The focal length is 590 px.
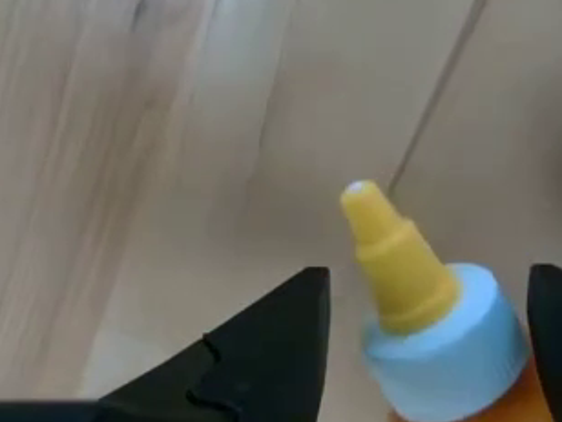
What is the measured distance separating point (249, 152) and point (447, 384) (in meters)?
0.06

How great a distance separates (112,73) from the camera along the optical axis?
111mm

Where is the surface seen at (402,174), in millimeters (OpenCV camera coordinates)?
(23, -7, 112)

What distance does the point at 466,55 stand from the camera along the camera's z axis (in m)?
0.10

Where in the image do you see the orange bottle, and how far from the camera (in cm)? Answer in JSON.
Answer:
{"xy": [458, 379], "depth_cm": 9.8}

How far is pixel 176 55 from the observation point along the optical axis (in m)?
0.11

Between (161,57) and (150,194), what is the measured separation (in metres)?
0.03

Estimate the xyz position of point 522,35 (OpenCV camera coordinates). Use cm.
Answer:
(4.4, -3.2, 10.1)

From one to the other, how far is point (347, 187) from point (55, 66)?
0.06m

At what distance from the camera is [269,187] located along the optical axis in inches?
4.53

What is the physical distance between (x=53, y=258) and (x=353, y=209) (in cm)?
6.1

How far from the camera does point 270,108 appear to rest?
110mm

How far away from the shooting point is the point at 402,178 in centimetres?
11.2

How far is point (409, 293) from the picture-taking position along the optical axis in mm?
100

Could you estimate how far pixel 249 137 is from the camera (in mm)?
112
